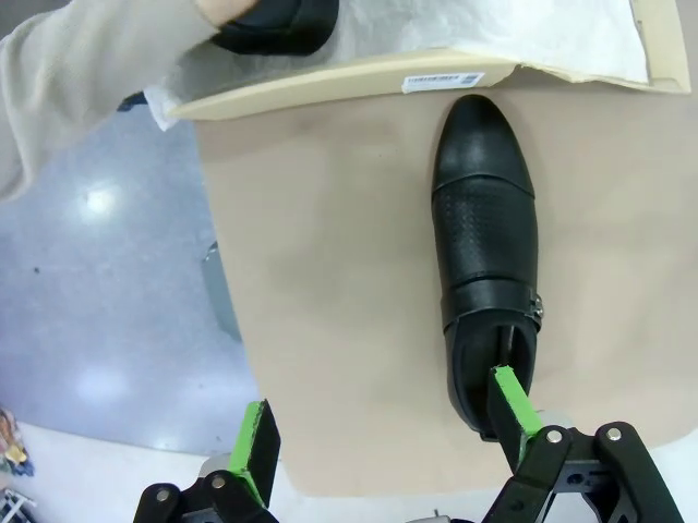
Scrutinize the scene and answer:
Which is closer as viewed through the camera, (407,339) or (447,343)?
(447,343)

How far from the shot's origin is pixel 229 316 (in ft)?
3.120

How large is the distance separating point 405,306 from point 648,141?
11.63 inches

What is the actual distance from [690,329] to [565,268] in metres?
0.213

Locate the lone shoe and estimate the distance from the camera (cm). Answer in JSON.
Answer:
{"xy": [485, 241], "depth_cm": 28.0}

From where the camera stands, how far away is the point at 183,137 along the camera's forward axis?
123.6 cm

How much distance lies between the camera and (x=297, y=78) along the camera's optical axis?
201 mm

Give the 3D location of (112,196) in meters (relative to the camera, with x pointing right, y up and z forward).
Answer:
(-0.923, 0.277, 1.323)

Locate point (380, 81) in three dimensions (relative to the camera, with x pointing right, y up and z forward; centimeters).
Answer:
(1.8, 11.7, 22.9)

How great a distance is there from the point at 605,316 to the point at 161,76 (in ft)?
1.468

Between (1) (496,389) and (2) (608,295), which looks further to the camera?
(2) (608,295)

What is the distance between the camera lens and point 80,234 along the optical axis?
1396mm

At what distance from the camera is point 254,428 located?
0.113m

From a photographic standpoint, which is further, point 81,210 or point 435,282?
point 81,210

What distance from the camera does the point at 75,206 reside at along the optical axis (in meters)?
1.355

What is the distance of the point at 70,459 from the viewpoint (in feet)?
5.915

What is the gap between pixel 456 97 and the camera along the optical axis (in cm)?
30.7

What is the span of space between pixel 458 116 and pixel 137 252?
1436 millimetres
